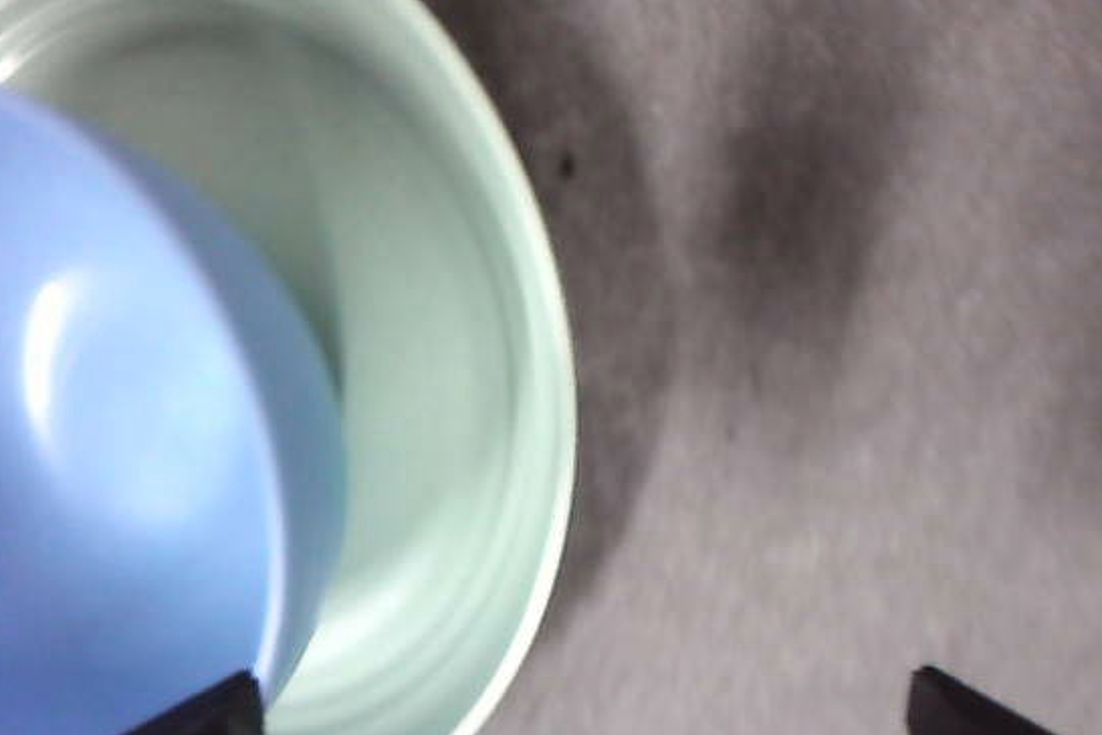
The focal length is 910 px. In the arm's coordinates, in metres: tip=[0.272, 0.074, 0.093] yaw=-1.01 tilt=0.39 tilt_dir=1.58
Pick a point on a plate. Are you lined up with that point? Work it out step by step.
Plate: at (467, 404)
Where the gripper would land: (695, 574)
Gap right in the picture ≈ -0.049 m
Gap up in the picture ≈ 0.033 m
Picture right, in the arm's axes = (cos(yaw), sin(yaw)) = (cos(-1.01), sin(-1.01)) = (0.532, -0.847)
Picture up, in the arm's axes = (-sin(yaw), cos(yaw)) = (0.847, 0.532)
Move = gap right * picture right + gap up * picture up = -0.049 * (0.532, -0.847) + 0.033 * (0.847, 0.532) = (0.002, 0.059) m
New position = tip + move = (0.272, 0.074) + (0.002, 0.059) = (0.274, 0.133) m
Length of the move = sqrt(0.002^2 + 0.059^2) = 0.059 m
Lined up (within 0.02 m)? 0.059 >= 0.02, so no
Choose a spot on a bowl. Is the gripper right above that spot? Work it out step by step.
Bowl: at (85, 463)
Where the gripper would land: (695, 574)
Gap right in the picture ≈ -0.144 m
Gap up in the picture ≈ 0.016 m
Picture right, in the arm's axes = (cos(yaw), sin(yaw)) = (cos(-1.01), sin(-1.01)) = (0.532, -0.847)
Picture up, in the arm's axes = (-sin(yaw), cos(yaw)) = (0.847, 0.532)
Move = gap right * picture right + gap up * picture up = -0.144 * (0.532, -0.847) + 0.016 * (0.847, 0.532) = (-0.063, 0.130) m
New position = tip + move = (0.272, 0.074) + (-0.063, 0.130) = (0.209, 0.204) m
Length of the move = sqrt((-0.063)^2 + 0.130^2) = 0.144 m
Lined up (within 0.02 m)? 0.144 >= 0.02, so no
